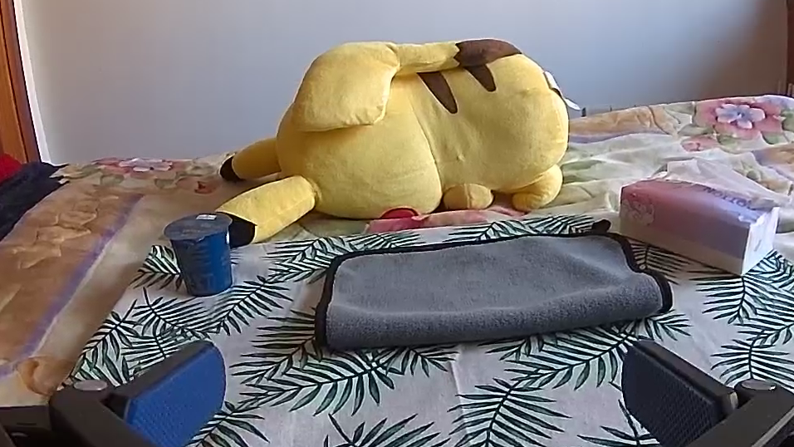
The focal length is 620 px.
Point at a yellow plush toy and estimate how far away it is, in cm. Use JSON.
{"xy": [423, 128], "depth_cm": 78.3}
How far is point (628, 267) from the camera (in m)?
0.559
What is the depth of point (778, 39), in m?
1.784
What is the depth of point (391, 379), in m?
0.445
